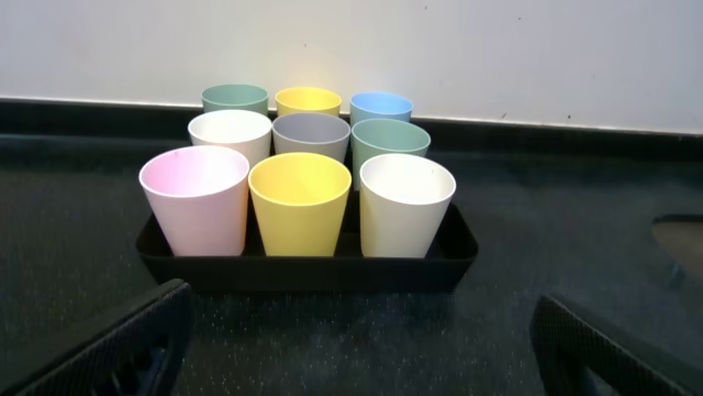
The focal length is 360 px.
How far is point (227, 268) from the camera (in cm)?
26.0
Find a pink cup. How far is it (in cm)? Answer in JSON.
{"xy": [193, 176], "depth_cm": 28.6}
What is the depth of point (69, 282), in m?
0.272
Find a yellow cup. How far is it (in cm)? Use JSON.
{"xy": [299, 180], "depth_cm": 29.6}
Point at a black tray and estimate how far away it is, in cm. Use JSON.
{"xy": [249, 273], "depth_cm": 26.5}
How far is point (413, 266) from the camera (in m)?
0.268
